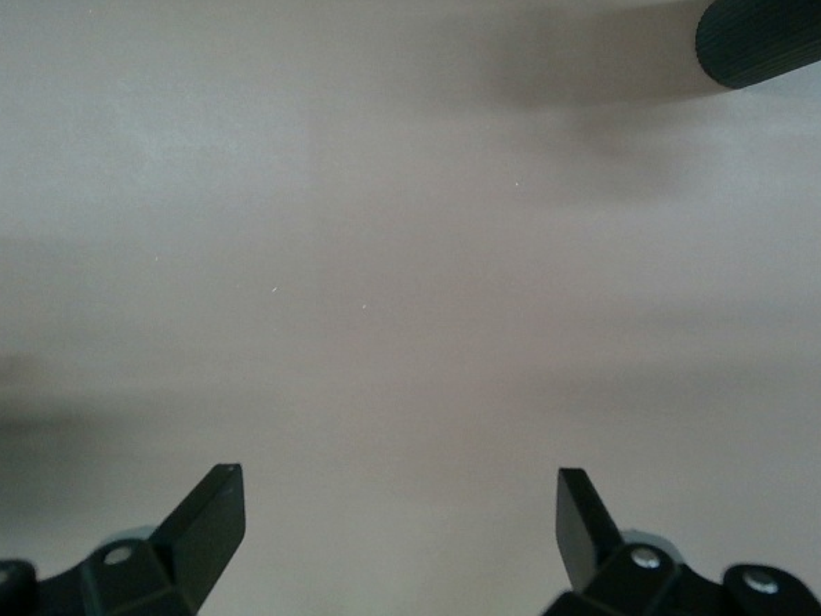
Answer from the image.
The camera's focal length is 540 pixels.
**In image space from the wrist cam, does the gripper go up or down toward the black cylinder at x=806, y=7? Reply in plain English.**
In image space, the end effector points at the black cylinder at x=806, y=7 after moving up.

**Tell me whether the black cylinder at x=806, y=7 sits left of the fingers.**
no

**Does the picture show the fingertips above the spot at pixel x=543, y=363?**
No.

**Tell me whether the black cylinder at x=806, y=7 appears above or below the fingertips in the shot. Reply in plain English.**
In the shot, the black cylinder at x=806, y=7 is above the fingertips.

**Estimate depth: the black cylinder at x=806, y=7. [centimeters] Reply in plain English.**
Along the camera's viewing axis, the black cylinder at x=806, y=7 is 38.9 cm out.

